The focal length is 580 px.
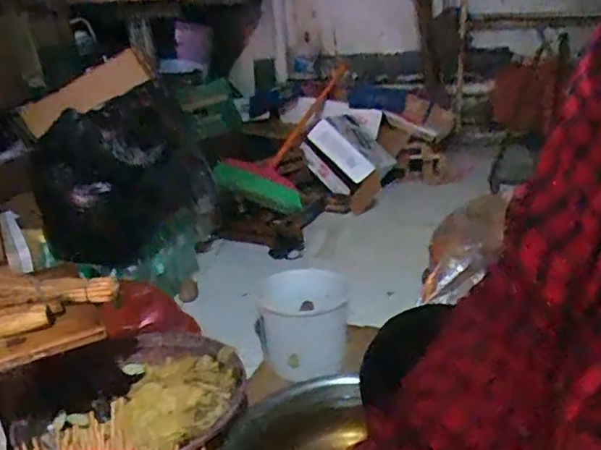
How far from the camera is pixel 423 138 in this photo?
2.014m

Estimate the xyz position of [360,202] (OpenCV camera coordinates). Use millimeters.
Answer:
(198, -75, 1881)

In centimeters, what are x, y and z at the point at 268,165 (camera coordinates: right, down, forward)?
(-9.5, -17.7, 170.4)

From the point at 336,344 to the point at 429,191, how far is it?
102.8cm

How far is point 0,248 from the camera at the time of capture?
3.848ft

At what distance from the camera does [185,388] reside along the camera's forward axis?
0.905 meters

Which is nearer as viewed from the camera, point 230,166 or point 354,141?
point 230,166

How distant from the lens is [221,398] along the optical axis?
0.897 meters

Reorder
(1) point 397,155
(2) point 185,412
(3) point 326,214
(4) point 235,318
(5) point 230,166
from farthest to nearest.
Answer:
(1) point 397,155 > (3) point 326,214 > (5) point 230,166 > (4) point 235,318 > (2) point 185,412

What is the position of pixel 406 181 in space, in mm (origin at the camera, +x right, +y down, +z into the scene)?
(366, -148, 1982)

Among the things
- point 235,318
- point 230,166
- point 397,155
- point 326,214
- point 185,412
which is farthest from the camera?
point 397,155

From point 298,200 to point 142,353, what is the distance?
2.663 feet

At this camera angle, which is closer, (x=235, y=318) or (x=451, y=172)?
(x=235, y=318)

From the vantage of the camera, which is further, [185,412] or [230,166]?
[230,166]

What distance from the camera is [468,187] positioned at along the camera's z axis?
6.519 feet

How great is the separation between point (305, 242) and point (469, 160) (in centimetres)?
71.4

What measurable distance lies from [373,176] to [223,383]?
1139 millimetres

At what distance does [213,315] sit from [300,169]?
607 millimetres

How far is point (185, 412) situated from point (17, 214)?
621 mm

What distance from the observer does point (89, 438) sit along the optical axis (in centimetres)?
86.1

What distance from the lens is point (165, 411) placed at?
0.877 m

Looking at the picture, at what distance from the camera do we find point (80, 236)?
1114 millimetres

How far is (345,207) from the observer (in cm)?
184.4
